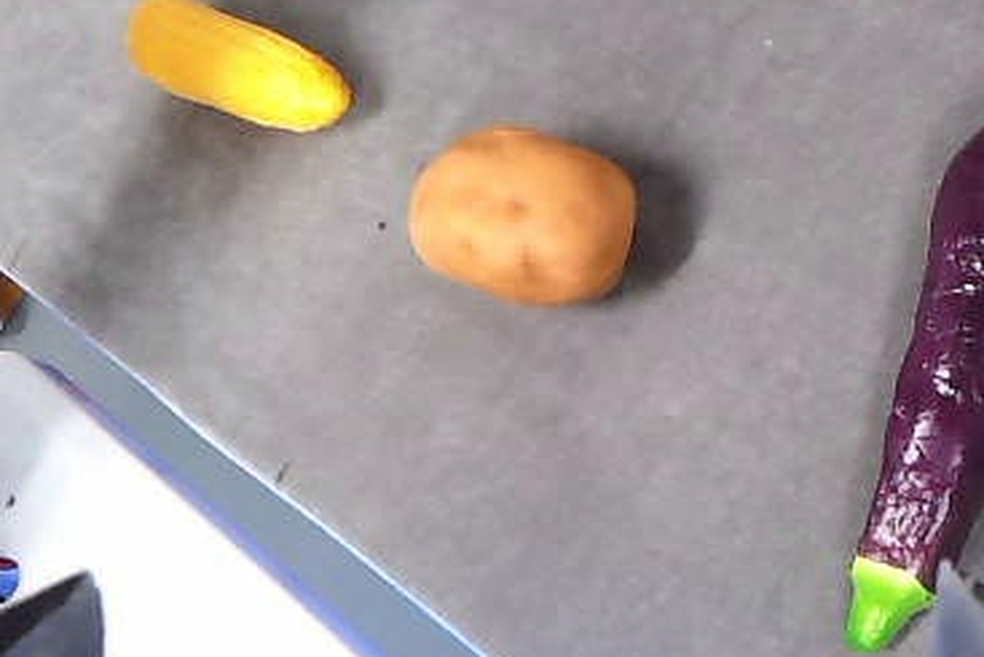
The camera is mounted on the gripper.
Which side of the eggplant at column 977, row 360, left or right in the camera view, faces away from the yellow toy at column 237, row 63?
Right.
Suppose someone pokes the yellow toy at column 237, row 63 so it slides left in the picture; does it go toward the centre or away from the centre of the frame?
Away from the centre.
Which of the eggplant at column 977, row 360 or the yellow toy at column 237, row 63 survives longer if the picture is cropped downward from its top?
The eggplant.
Are both of these false from the camera's view: 'the eggplant at column 977, row 360 is right of the gripper' and 'the gripper is left of the eggplant at column 977, row 360'?
No.
